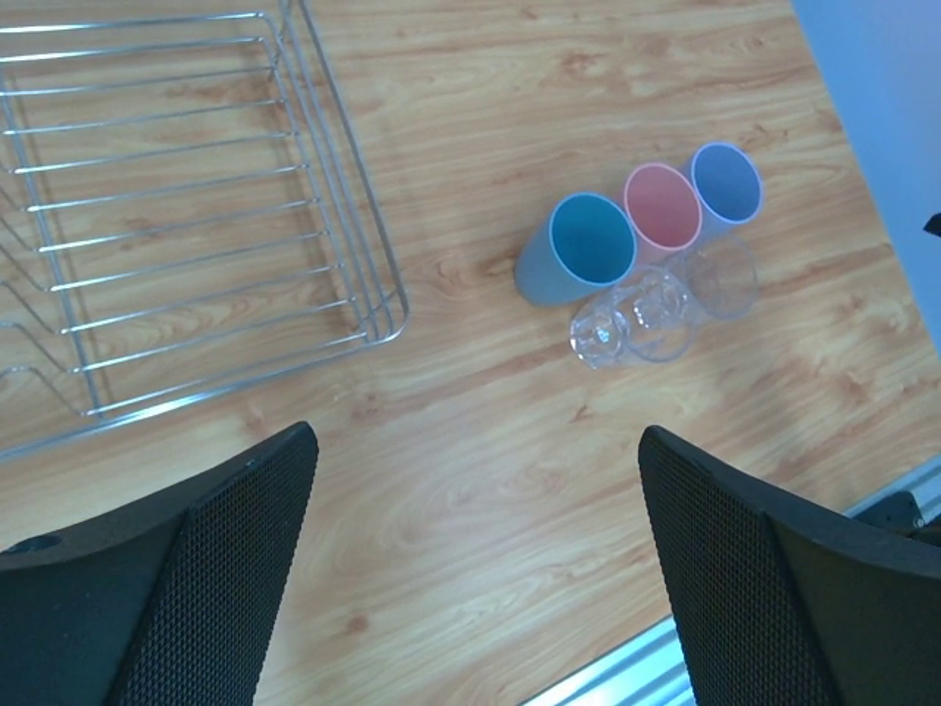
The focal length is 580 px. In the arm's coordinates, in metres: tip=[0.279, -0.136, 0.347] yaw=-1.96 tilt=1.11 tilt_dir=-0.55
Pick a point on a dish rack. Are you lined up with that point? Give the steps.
Dish rack: pixel (197, 249)
Spot straight below the gripper: (350, 472)
Gap right in the image ~ -0.130 m
Gap up in the image ~ 0.172 m
Image right, in the arm's axes = (cos(yaw), sin(yaw)) = (cos(-1.96), sin(-1.96)) = (-0.379, -0.925)
Image up, in the arm's axes = (-sin(yaw), cos(yaw)) = (0.925, -0.379)
Move = gap right * image right + gap up * image up = -0.130 * (-0.379, -0.925) + 0.172 * (0.925, -0.379) = (0.208, 0.055) m
Target = tip + move = (0.279, -0.136) + (0.208, 0.055) = (0.487, -0.081) m
Length of the move = sqrt(0.208**2 + 0.055**2) = 0.215 m
Lined up (within 0.02 m)? 0.215 >= 0.02, so no
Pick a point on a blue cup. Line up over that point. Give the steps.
Blue cup: pixel (582, 250)
Spot straight below the gripper: (350, 472)
Gap right in the image ~ 0.187 m
Gap up in the image ~ 0.195 m
Image right, in the arm's axes = (cos(yaw), sin(yaw)) = (cos(-1.96), sin(-1.96)) = (-0.379, -0.925)
Image up, in the arm's axes = (-sin(yaw), cos(yaw)) = (0.925, -0.379)
Move = gap right * image right + gap up * image up = 0.187 * (-0.379, -0.925) + 0.195 * (0.925, -0.379) = (0.110, -0.247) m
Target = tip + move = (0.279, -0.136) + (0.110, -0.247) = (0.389, -0.383) m
Length of the move = sqrt(0.110**2 + (-0.247)**2) = 0.270 m
Lined up before the move (within 0.02 m)? 0.270 >= 0.02, so no
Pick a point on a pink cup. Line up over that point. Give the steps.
Pink cup: pixel (662, 202)
Spot straight below the gripper: (350, 472)
Gap right in the image ~ 0.254 m
Gap up in the image ~ 0.239 m
Image right, in the arm's axes = (cos(yaw), sin(yaw)) = (cos(-1.96), sin(-1.96)) = (-0.379, -0.925)
Image up, in the arm's axes = (-sin(yaw), cos(yaw)) = (0.925, -0.379)
Move = gap right * image right + gap up * image up = 0.254 * (-0.379, -0.925) + 0.239 * (0.925, -0.379) = (0.125, -0.326) m
Target = tip + move = (0.279, -0.136) + (0.125, -0.326) = (0.404, -0.462) m
Length of the move = sqrt(0.125**2 + (-0.326)**2) = 0.349 m
Lined up before the move (within 0.02 m)? 0.349 >= 0.02, so no
